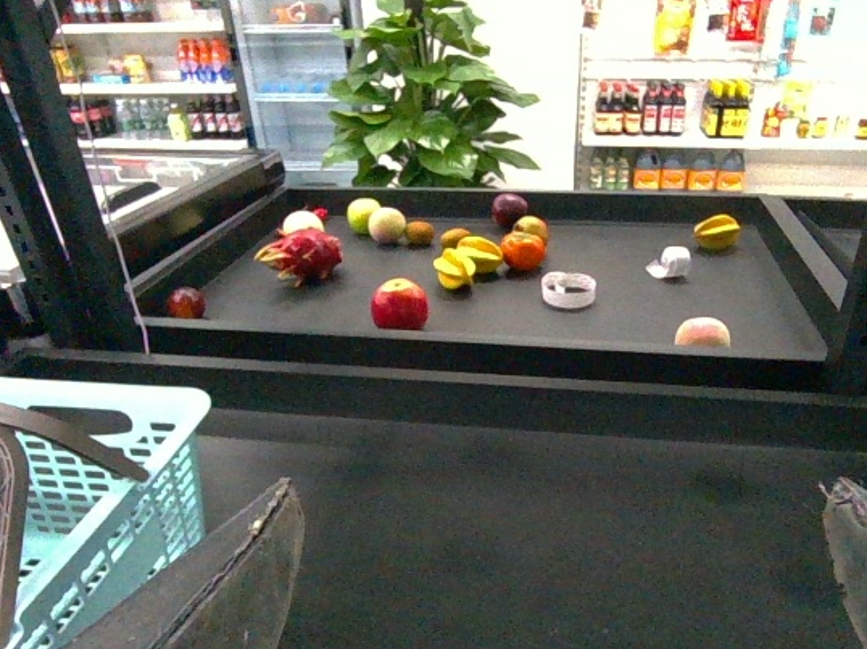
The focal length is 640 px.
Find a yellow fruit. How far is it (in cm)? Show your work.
Pixel: (716, 234)
Opposite edges: (695, 232), (738, 232)
Size in the image = 738 - 695 = 43 px
True size ≈ 8.9 cm
Distance = focal length · true size / size in the image = 640 · 8.9 / 43 = 132.5 cm
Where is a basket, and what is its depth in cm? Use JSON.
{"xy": [100, 532], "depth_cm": 45.6}
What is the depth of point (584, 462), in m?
0.76
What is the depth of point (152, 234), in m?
1.21
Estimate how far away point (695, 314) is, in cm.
107.7
